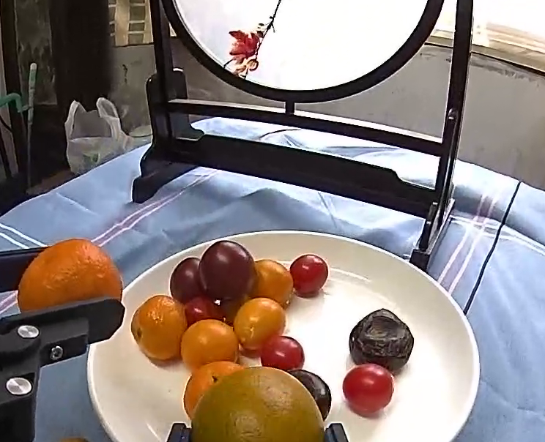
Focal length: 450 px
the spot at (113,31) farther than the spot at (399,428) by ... 90.4 centimetres
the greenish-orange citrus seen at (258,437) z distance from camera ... 9.9 centimetres
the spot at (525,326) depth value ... 33.4 centimetres
